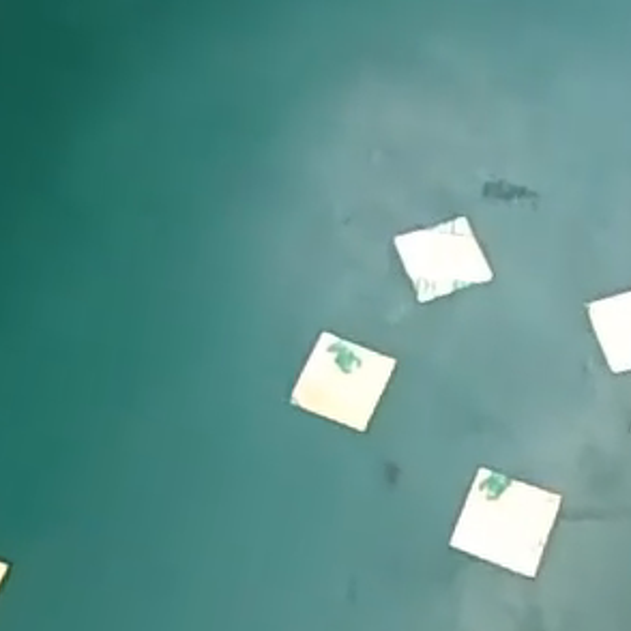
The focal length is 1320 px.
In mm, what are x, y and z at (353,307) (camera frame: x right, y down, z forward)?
(7, -2, 254)

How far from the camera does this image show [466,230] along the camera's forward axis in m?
0.26

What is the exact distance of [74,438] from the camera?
0.25 meters

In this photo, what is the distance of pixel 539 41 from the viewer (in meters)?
0.29

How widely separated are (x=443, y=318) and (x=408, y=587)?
0.05 metres

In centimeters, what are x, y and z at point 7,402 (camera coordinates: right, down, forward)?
(-5.7, 1.6, 25.2)

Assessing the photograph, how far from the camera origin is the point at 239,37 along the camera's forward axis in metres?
0.30

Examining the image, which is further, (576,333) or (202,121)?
(202,121)

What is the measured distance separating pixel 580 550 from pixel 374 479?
38mm

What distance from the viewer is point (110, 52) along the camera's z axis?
0.29m

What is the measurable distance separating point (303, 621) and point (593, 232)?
0.305 ft

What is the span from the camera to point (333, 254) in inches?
10.40

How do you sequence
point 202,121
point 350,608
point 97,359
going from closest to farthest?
point 350,608 → point 97,359 → point 202,121

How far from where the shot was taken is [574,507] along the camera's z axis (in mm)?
231

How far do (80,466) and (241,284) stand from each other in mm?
47

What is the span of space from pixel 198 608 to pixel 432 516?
42 mm

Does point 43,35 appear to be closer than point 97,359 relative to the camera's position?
No

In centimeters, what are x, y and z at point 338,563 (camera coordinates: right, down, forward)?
(0.4, 4.2, 23.1)

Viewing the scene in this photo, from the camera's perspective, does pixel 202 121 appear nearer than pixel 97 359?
No

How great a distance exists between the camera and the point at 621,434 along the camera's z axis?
0.24m

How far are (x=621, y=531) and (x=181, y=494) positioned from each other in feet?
0.25

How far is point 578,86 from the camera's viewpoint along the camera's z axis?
28.0 centimetres

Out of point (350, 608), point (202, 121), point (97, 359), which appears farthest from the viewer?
point (202, 121)
